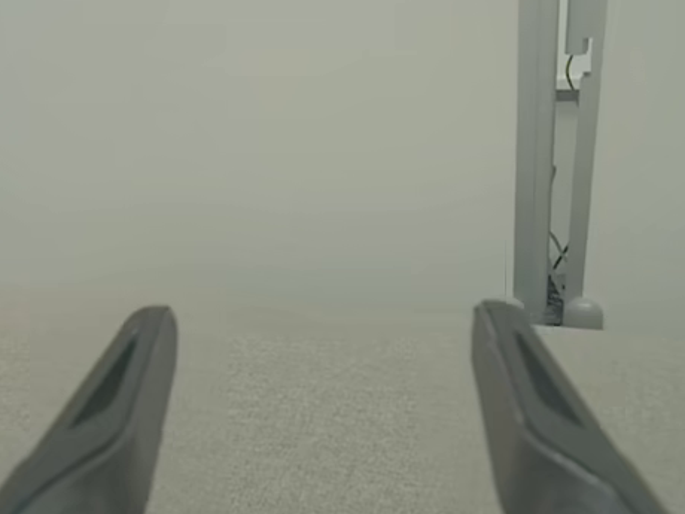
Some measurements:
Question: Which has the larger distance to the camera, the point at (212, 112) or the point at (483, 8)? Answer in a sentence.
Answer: Seen from the camera, of the point at (212, 112) and the point at (483, 8) the further one is the point at (212, 112).

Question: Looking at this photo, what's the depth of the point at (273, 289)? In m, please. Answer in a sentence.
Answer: Looking through the camera, the point at (273, 289) is about 0.851 m away.

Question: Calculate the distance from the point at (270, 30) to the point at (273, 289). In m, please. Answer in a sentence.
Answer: The Euclidean distance from the point at (270, 30) to the point at (273, 289) measures 0.287 m.

